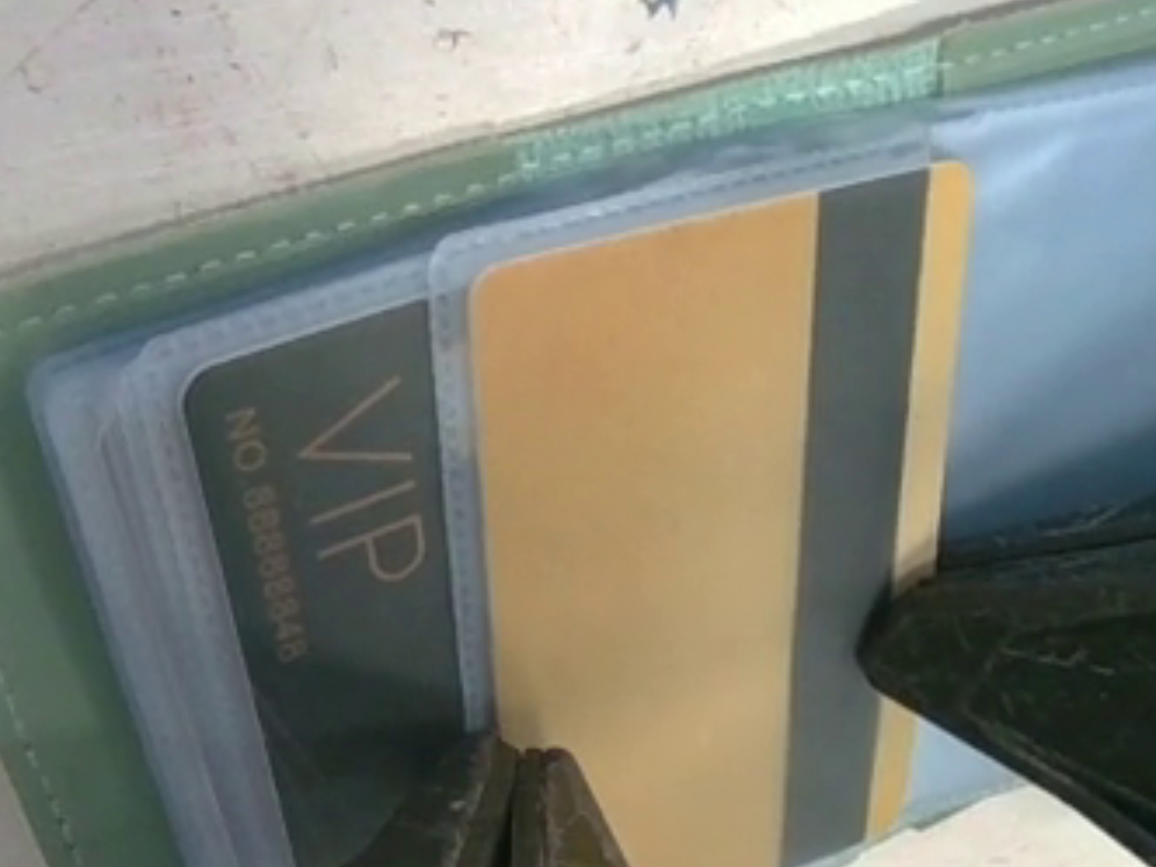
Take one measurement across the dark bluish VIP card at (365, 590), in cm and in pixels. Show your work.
True size ≈ 2.0 cm
Endpoints: (239, 621), (449, 571)
Size in the image = √((449 − 239)² + (621 − 571)²) = 216 px
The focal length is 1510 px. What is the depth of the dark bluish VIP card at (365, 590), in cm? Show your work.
Depth = focal length × true size / size in the image = 1510 × 2.0 / 216 = 14.0 cm
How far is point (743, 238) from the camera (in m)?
0.14
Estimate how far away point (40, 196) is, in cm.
11.8
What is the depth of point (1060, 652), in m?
0.16
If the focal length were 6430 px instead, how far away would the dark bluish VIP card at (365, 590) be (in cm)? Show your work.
Depth = focal length × true size / size in the image = 6430 × 2.0 / 216 = 59.5 cm
